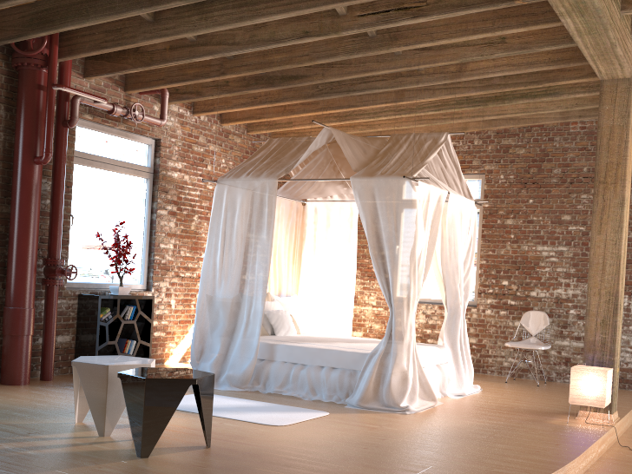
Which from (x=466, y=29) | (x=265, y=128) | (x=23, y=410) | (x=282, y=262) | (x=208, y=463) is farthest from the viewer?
(x=265, y=128)

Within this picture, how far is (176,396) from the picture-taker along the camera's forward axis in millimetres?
4695

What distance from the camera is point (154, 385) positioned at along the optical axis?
4.66 m

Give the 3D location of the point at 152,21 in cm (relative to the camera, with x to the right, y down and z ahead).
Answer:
(-145, -190, 697)

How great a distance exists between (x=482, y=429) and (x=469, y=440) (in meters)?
0.52

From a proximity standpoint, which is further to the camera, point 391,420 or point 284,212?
point 284,212

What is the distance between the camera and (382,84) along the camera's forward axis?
842 centimetres

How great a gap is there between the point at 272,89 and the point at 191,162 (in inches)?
69.2

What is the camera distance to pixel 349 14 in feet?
21.8

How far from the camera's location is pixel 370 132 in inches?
436

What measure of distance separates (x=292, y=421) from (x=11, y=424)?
204cm

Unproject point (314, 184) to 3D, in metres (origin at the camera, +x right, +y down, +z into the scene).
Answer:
(-0.01, -0.61, 9.07)

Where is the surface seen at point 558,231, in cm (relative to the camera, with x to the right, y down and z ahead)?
(310, -7, 968)

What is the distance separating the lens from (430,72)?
8147 mm

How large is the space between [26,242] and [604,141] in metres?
5.40

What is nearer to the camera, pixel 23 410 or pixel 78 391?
pixel 78 391

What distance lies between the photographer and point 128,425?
5.56 meters

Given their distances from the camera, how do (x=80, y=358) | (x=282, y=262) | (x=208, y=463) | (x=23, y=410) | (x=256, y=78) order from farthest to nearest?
(x=282, y=262), (x=256, y=78), (x=23, y=410), (x=80, y=358), (x=208, y=463)

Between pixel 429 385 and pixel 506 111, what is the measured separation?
4.02 metres

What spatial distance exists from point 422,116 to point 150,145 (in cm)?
348

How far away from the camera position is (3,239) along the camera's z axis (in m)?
7.36

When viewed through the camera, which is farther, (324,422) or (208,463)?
(324,422)

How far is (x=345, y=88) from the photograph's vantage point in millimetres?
8644
